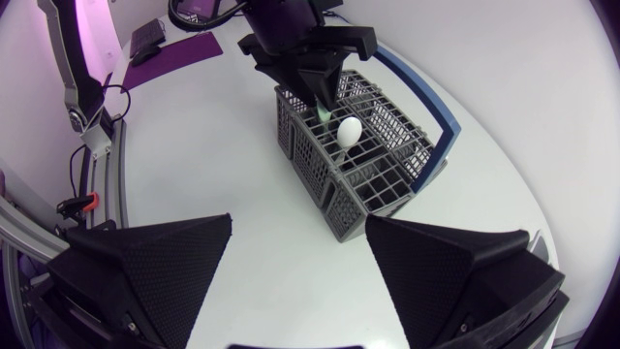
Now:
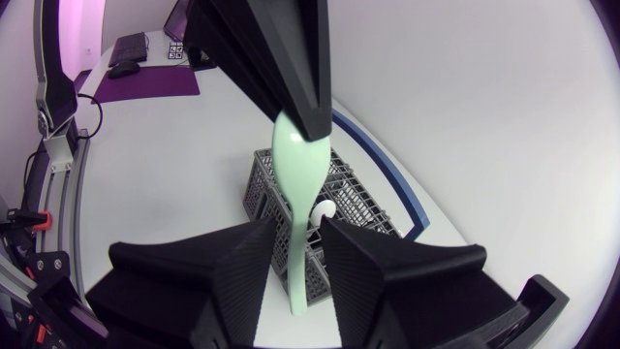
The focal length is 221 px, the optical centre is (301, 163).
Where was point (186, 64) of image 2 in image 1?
[205, 32]
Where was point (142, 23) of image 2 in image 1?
[154, 12]
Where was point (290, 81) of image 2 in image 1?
moved
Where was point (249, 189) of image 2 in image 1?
[280, 126]
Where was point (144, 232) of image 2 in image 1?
[185, 187]
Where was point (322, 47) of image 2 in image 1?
moved
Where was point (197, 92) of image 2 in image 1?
[220, 52]
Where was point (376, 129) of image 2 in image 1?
[410, 54]
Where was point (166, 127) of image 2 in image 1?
[195, 90]
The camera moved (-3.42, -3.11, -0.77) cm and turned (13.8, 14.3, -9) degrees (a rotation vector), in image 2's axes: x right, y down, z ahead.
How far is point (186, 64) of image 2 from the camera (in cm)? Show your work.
Same point in image 1: (205, 32)
Lens distortion: too large to triangulate
Depth ≈ 70.6 cm
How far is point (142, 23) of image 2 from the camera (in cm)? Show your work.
Same point in image 1: (154, 12)
Lens distortion: too large to triangulate
Depth ≈ 88.7 cm
